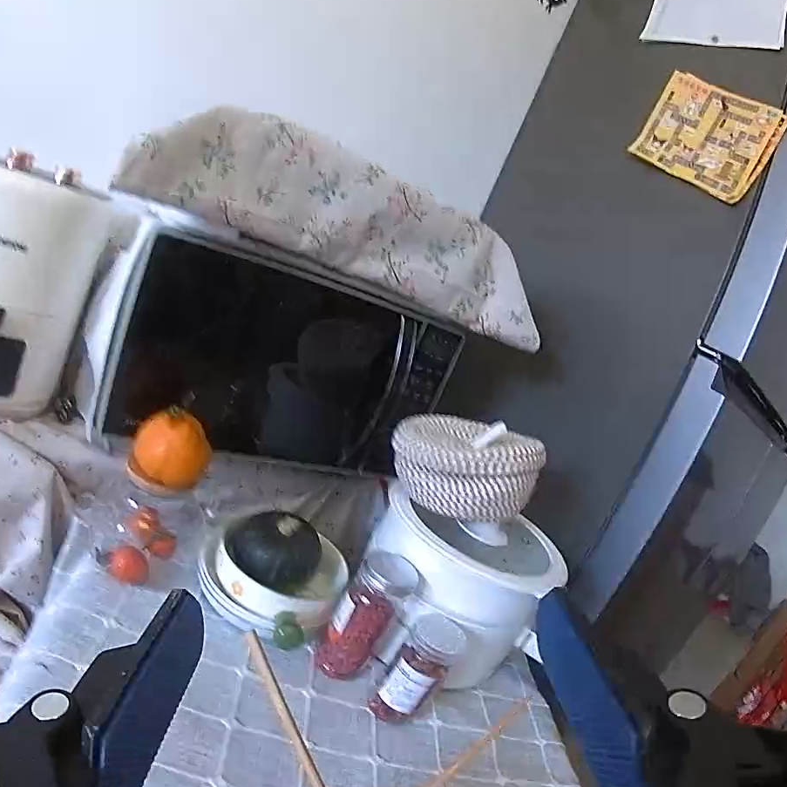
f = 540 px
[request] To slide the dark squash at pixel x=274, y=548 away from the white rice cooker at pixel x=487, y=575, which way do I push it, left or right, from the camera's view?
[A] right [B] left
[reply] [B]
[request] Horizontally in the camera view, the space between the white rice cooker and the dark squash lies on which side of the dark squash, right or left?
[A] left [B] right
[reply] [B]
